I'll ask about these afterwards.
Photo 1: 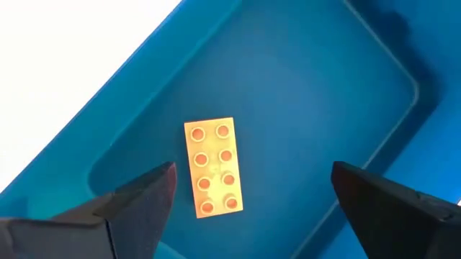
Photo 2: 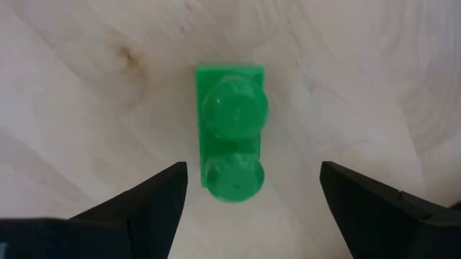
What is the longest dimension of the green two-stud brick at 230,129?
Somewhere around 6.2 cm.
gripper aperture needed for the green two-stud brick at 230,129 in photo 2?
Maybe 2.8 cm.
